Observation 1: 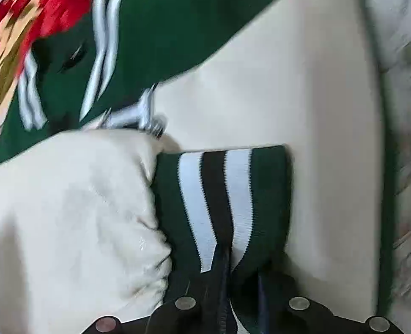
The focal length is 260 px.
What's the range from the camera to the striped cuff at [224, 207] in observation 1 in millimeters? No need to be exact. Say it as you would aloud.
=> One hundred ten millimetres
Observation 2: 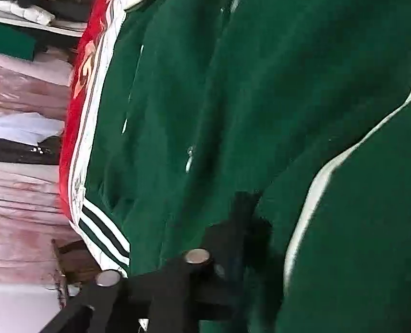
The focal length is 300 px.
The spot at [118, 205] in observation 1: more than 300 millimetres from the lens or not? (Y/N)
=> N
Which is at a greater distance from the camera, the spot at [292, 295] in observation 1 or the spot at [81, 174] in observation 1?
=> The spot at [81, 174] in observation 1
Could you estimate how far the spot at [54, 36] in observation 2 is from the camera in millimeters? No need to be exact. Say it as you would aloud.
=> One thousand three hundred nineteen millimetres
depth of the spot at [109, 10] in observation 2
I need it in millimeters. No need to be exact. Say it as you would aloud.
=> Five hundred seventy-three millimetres
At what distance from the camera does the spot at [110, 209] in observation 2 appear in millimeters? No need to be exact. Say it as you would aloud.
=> Three hundred thirty-six millimetres
